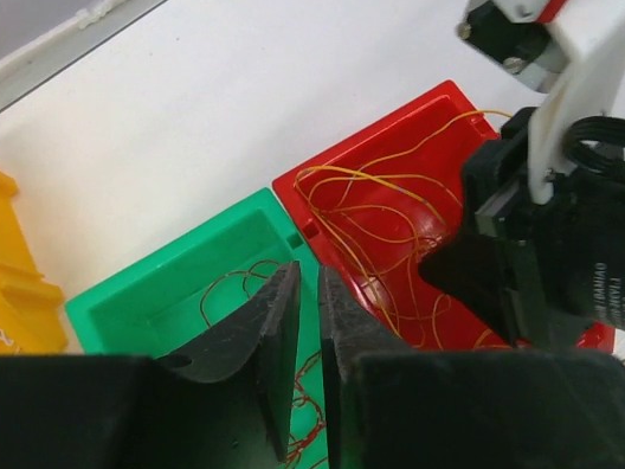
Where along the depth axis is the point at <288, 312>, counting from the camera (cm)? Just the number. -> 12.5
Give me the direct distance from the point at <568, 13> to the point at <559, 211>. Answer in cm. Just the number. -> 6.2
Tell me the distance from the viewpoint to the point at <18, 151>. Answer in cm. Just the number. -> 34.7
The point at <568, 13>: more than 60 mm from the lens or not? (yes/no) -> yes
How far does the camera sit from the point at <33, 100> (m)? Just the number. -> 0.358
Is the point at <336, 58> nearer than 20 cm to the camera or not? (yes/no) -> no
